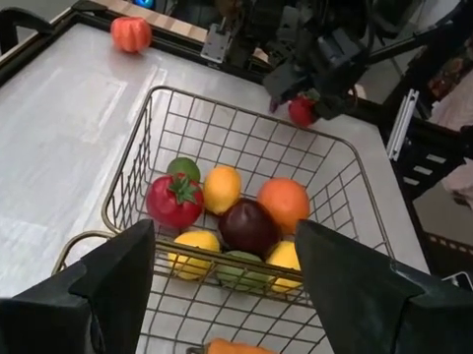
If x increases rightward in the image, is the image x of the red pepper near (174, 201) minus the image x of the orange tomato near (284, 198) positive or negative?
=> Negative
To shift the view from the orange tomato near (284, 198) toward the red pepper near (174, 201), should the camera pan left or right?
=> Left
